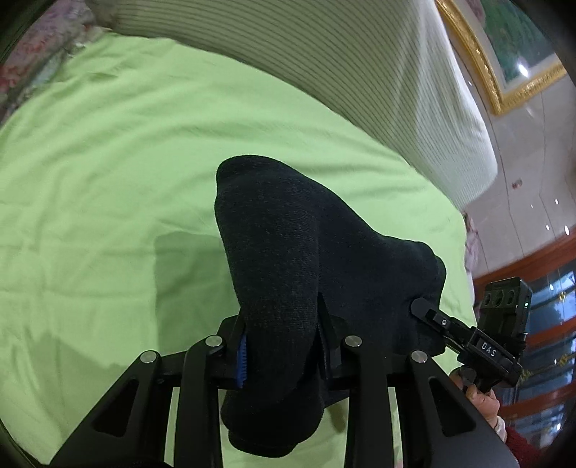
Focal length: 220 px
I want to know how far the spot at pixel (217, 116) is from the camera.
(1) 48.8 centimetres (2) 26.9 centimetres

2

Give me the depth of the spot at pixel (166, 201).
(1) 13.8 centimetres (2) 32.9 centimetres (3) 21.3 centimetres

3

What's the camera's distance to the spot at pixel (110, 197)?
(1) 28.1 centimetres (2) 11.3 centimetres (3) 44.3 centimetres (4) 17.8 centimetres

4

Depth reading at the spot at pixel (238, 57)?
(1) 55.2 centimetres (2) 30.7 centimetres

2

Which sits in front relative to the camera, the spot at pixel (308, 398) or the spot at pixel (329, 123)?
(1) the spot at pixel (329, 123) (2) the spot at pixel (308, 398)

2

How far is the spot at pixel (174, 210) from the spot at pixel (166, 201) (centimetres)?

1.4 centimetres

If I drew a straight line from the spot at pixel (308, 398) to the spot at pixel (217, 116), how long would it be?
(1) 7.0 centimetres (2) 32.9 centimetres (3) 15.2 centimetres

2

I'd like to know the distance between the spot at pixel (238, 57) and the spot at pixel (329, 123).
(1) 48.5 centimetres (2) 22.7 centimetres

2

